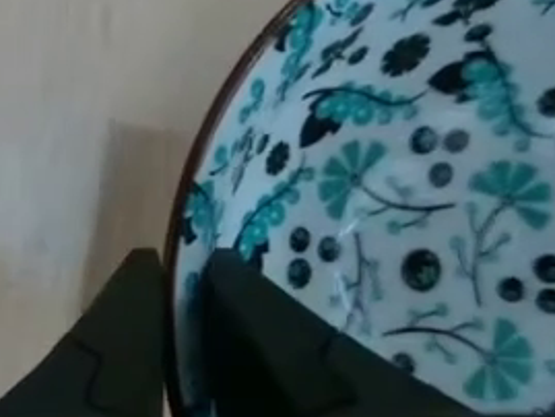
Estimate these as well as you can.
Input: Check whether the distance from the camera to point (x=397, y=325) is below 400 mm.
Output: yes
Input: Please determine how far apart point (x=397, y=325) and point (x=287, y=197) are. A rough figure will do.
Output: 37 mm
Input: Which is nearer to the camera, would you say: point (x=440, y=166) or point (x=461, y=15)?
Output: point (x=461, y=15)
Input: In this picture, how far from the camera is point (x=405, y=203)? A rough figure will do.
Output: 146 mm
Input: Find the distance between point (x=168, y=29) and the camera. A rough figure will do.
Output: 139 mm
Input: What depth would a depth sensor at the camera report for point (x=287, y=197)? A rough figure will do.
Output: 133 mm
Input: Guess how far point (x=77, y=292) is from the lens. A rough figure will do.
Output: 136 mm
